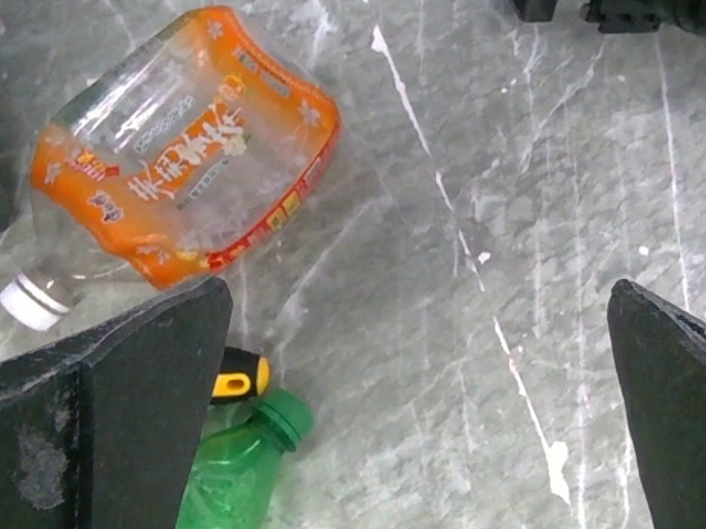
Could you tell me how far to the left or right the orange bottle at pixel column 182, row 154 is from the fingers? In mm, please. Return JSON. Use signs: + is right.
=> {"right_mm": -135}
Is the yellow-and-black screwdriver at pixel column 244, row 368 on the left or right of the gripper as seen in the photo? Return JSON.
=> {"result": "left"}
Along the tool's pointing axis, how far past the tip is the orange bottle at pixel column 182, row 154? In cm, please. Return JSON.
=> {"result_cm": 16.3}
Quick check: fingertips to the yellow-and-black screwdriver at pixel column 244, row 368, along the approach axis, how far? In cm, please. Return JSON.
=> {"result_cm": 7.1}
